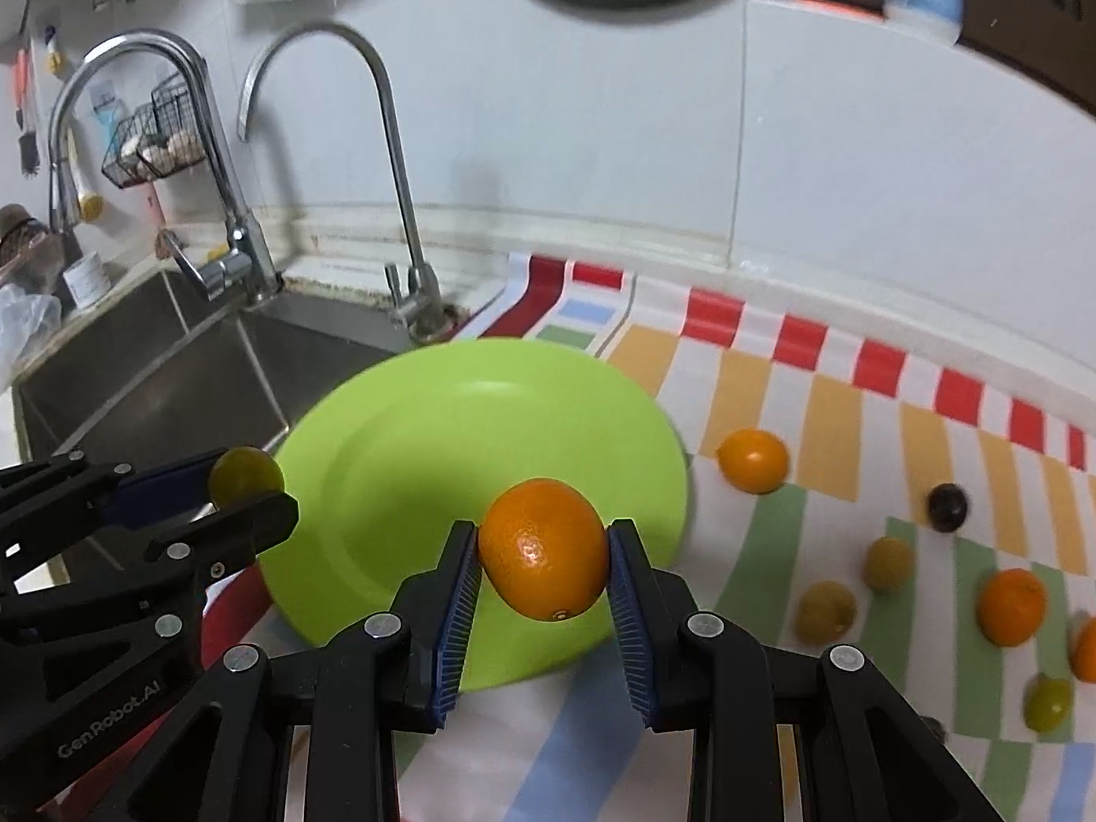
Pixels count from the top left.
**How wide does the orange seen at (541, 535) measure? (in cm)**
2.8

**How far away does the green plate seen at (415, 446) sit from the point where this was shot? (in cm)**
26.9

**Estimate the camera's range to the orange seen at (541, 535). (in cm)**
10.0

